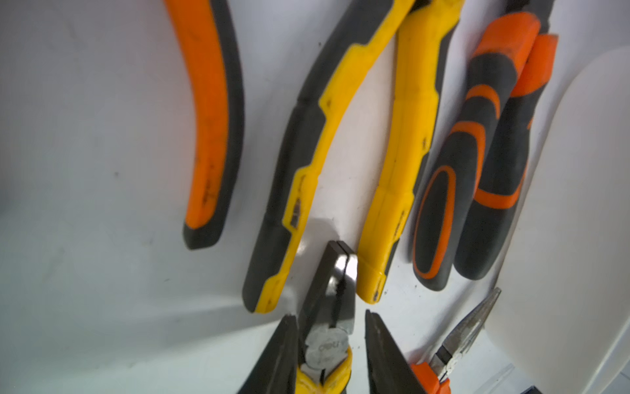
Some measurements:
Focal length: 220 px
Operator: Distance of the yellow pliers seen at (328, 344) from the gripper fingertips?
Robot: 8 mm
